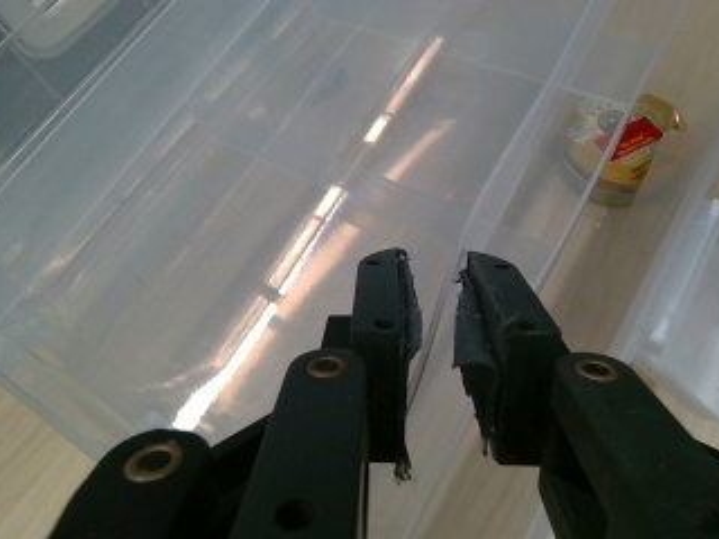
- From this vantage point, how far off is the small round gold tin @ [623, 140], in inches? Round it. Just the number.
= 11
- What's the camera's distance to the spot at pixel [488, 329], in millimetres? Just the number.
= 88
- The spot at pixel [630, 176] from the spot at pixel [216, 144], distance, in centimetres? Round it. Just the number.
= 25
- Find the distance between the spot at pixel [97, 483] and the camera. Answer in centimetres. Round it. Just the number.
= 6
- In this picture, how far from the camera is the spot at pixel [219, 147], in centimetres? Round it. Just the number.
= 32
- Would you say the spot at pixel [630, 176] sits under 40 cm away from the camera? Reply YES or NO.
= YES
